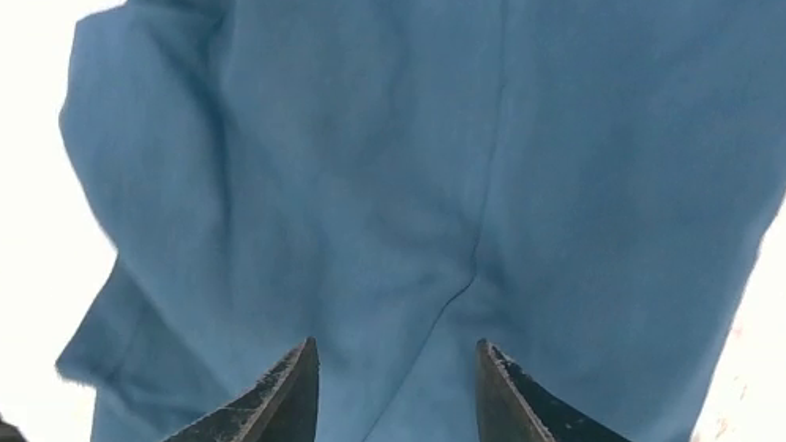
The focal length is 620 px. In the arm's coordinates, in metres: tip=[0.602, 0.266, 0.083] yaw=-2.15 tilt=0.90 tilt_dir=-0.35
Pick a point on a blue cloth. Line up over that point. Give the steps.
Blue cloth: at (400, 130)
Going straight down, the gripper lands at: (439, 339)
Error right in the image ≈ -0.011 m
Error up in the image ≈ 0.067 m
Image right, in the arm's axes = (cos(yaw), sin(yaw)) = (cos(-2.15), sin(-2.15)) = (-0.547, -0.837)
Image up, in the arm's axes = (-sin(yaw), cos(yaw)) = (0.837, -0.547)
Move = error right × image right + error up × image up = -0.011 × (-0.547, -0.837) + 0.067 × (0.837, -0.547) = (0.062, -0.027) m
Target = tip + move = (0.602, 0.266) + (0.062, -0.027) = (0.664, 0.239) m
Distance to move = √(0.062² + (-0.027)²) = 0.068 m
Lined up to begin with (within 0.02 m)? 0.068 ≥ 0.02, so no
